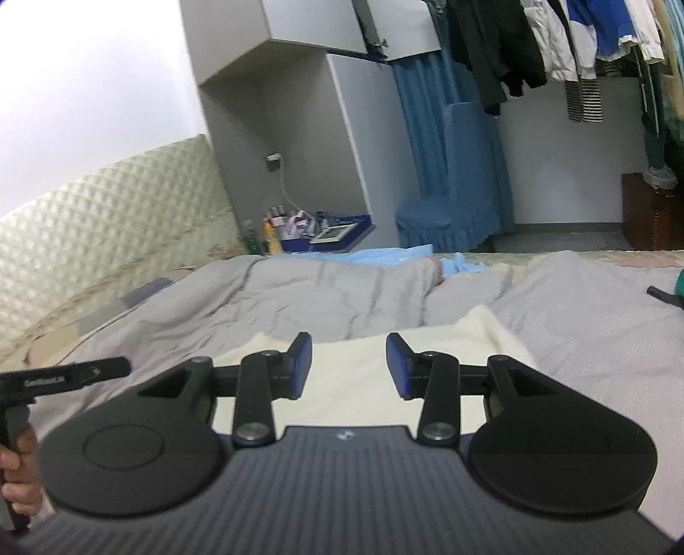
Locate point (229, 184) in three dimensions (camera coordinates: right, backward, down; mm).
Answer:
(-535, -1359, -371)

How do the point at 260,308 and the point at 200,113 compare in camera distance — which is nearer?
the point at 260,308

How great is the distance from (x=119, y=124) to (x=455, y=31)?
1694 millimetres

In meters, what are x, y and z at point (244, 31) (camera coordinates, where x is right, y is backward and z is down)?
(-0.395, -0.937, -0.904)

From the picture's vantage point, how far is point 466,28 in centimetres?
93.5

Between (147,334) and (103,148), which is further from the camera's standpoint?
(103,148)

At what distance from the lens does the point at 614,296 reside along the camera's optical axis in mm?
370

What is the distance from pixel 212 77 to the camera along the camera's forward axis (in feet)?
3.722

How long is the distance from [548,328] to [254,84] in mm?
1679

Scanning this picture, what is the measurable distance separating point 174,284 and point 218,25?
3.509 ft

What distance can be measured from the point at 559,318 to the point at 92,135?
1517 mm

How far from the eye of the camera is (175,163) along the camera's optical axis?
1084mm

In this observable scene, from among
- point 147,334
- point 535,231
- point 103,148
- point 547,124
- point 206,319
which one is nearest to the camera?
point 147,334

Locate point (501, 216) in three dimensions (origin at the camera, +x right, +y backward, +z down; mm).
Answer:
(1002, -1862, -313)

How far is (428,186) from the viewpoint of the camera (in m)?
2.140

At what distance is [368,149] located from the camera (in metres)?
1.527

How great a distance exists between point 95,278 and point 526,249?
90.16 inches

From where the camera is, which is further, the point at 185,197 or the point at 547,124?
the point at 547,124

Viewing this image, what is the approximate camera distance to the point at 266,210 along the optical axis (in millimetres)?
1566

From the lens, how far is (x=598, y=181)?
1622 millimetres

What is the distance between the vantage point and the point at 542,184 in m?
1.850

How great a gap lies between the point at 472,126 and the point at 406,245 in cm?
75.3

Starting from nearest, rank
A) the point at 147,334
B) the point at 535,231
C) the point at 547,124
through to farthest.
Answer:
the point at 147,334 → the point at 547,124 → the point at 535,231
